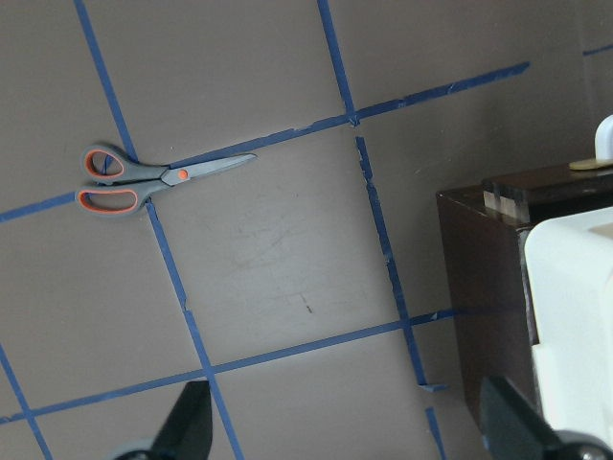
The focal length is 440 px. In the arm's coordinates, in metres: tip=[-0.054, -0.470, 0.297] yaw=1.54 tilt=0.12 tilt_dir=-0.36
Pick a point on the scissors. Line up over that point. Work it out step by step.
Scissors: at (105, 163)
Going straight down, the gripper lands at: (332, 223)
Error right in the picture: about -0.228 m
Error up in the picture: about 0.063 m
Picture right, in the arm's axes = (cos(yaw), sin(yaw)) = (cos(1.54), sin(1.54)) = (0.031, 1.000)
Picture up, in the arm's axes = (-sin(yaw), cos(yaw)) = (-1.000, 0.031)
Move = error right * picture right + error up * picture up = -0.228 * (0.031, 1.000) + 0.063 * (-1.000, 0.031) = (-0.070, -0.226) m
Goal = tip + move = (-0.054, -0.470) + (-0.070, -0.226) = (-0.124, -0.696) m
Length of the move = sqrt((-0.070)^2 + (-0.226)^2) = 0.237 m
Lined up before moving (within 0.02 m)? 0.237 >= 0.02, so no
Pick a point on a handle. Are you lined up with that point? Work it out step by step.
Handle: at (139, 191)
Going straight down, the gripper lands at: (332, 223)
Error right in the picture: about -0.194 m
Error up in the picture: about 0.035 m
Picture right, in the arm's axes = (cos(yaw), sin(yaw)) = (cos(1.54), sin(1.54)) = (0.031, 1.000)
Picture up, in the arm's axes = (-sin(yaw), cos(yaw)) = (-1.000, 0.031)
Move = error right * picture right + error up * picture up = -0.194 * (0.031, 1.000) + 0.035 * (-1.000, 0.031) = (-0.041, -0.193) m
Goal = tip + move = (-0.054, -0.470) + (-0.041, -0.193) = (-0.095, -0.663) m
Length of the move = sqrt((-0.041)^2 + (-0.193)^2) = 0.197 m
Lined up (within 0.02 m)? 0.197 >= 0.02, so no
